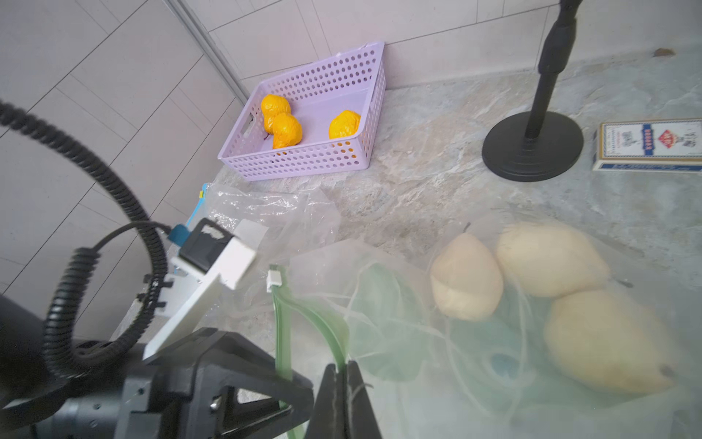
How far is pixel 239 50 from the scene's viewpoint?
64.7cm

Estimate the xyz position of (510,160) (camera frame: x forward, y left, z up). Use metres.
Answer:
(0.348, -0.242, 0.094)

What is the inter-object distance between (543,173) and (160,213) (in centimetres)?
81.9

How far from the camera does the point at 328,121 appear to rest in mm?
586

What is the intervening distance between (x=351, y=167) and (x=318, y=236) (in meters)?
0.143

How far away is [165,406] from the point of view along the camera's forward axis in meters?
0.142

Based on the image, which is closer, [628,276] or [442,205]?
[628,276]

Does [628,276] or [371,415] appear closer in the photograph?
[371,415]

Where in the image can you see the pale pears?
(465, 278)

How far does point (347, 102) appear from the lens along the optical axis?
1.942 ft

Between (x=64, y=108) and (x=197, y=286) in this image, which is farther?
(x=64, y=108)

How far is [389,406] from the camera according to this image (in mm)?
280

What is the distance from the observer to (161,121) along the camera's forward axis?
0.626 meters

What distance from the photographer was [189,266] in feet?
0.590

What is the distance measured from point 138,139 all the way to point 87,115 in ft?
0.296

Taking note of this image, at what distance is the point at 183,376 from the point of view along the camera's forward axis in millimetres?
147

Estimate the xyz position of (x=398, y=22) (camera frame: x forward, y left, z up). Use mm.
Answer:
(457, -108, 363)

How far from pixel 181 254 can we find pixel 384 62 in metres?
0.539

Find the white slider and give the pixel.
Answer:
(274, 279)
